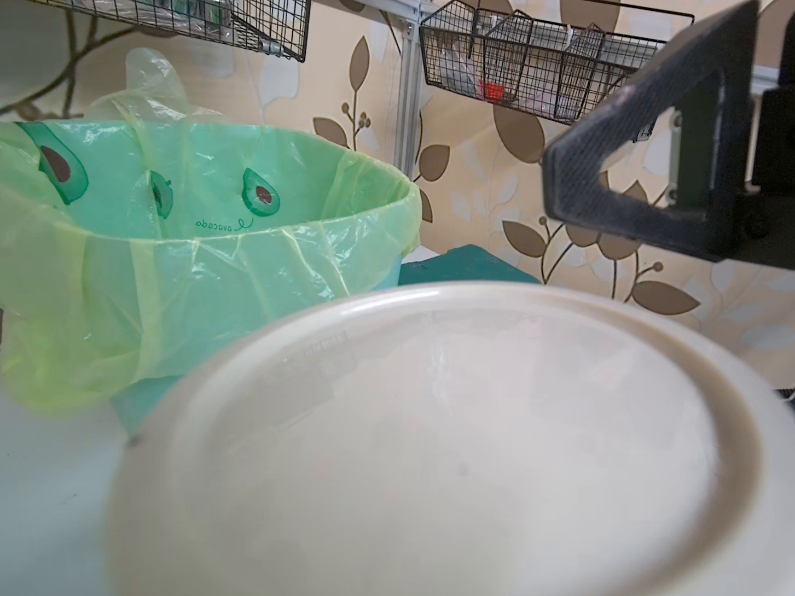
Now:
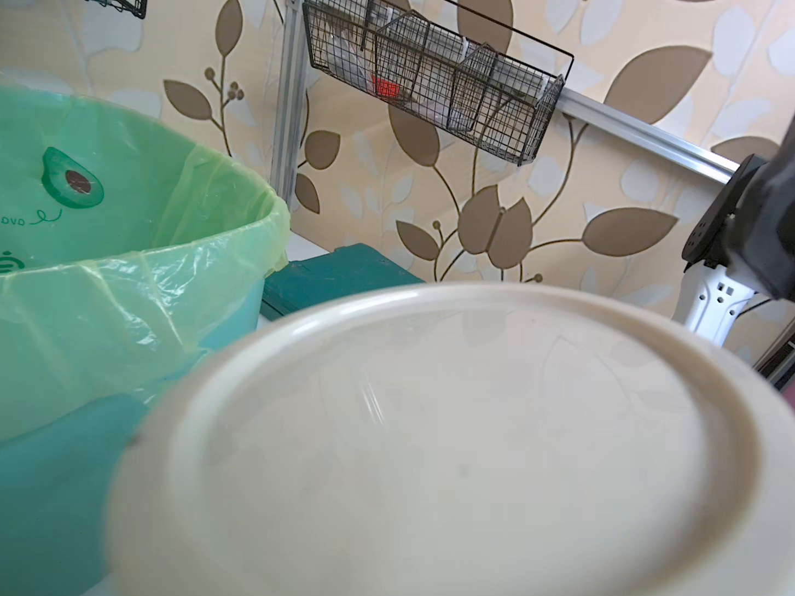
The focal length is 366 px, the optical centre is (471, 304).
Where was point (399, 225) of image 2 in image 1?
[505, 224]
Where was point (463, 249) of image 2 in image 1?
[571, 243]
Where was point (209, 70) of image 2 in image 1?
[345, 105]
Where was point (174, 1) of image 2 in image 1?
[320, 51]
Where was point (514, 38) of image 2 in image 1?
[623, 13]
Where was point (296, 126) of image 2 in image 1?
[411, 145]
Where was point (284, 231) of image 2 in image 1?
[419, 211]
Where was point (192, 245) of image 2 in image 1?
[353, 218]
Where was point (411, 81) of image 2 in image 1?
[516, 79]
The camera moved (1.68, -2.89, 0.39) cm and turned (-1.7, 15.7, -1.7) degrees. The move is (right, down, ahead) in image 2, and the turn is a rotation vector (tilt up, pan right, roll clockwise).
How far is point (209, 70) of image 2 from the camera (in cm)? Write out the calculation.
Same point in image 1: (345, 105)
Lens distortion: small, but non-square pixels can throw off triangulation
Depth ≈ 58.4 cm
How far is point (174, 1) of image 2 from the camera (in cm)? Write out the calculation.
Same point in image 1: (320, 51)
Lens distortion: small, but non-square pixels can throw off triangulation
Depth ≈ 50.4 cm
